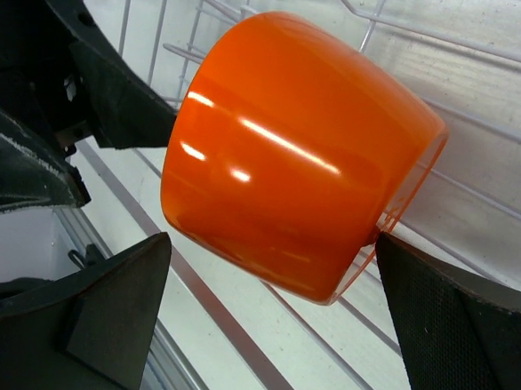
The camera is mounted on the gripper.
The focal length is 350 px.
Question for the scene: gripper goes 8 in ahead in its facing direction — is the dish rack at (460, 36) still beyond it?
Nope
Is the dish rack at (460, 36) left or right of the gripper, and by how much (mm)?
The lateral move that lines the hand up with the dish rack at (460, 36) is 100 mm to the right.
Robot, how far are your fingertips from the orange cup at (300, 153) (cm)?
The gap between the jaw tips and the orange cup at (300, 153) is about 5.2 cm.
